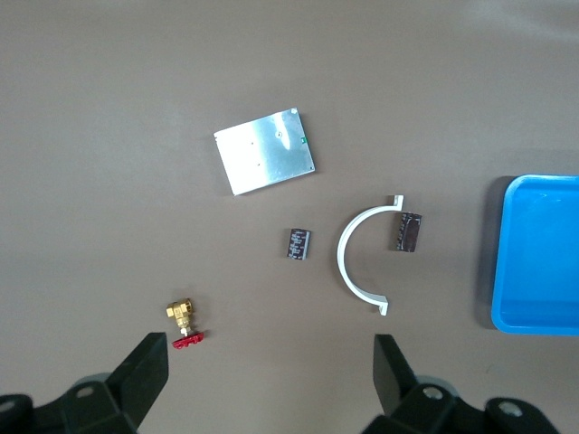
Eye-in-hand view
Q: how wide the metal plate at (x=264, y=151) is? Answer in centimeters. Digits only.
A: 13.0
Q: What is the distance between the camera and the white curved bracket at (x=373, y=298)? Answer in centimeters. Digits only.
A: 57.4
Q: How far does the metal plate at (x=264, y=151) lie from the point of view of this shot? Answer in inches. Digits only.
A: 20.8
